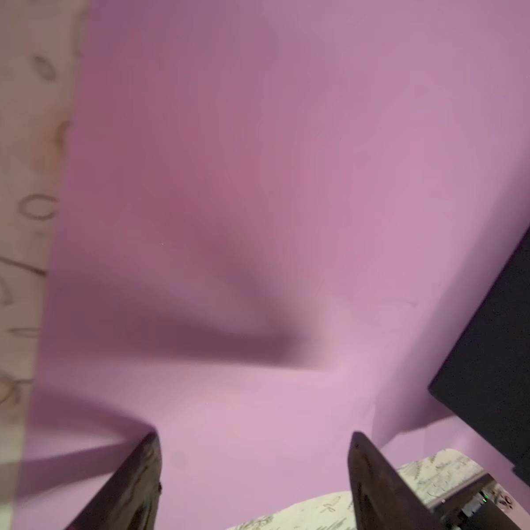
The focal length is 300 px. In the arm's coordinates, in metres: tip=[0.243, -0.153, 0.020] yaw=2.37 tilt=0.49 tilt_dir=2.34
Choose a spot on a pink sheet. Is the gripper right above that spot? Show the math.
Pink sheet: at (319, 157)
Where the gripper would land: (232, 409)
Error right in the image: about 0.024 m
Error up in the image: about 0.080 m
Image right, in the arm's axes = (cos(yaw), sin(yaw)) = (cos(2.37), sin(2.37)) = (-0.717, 0.697)
Image up, in the arm's axes = (-sin(yaw), cos(yaw)) = (-0.697, -0.717)
Move = error right * image right + error up * image up = 0.024 * (-0.717, 0.697) + 0.080 * (-0.697, -0.717) = (-0.073, -0.041) m
Target = tip + move = (0.243, -0.153) + (-0.073, -0.041) = (0.170, -0.194) m
Length of the move = sqrt((-0.073)^2 + (-0.041)^2) = 0.084 m
Lined up (within 0.02 m)? 0.084 >= 0.02, so no
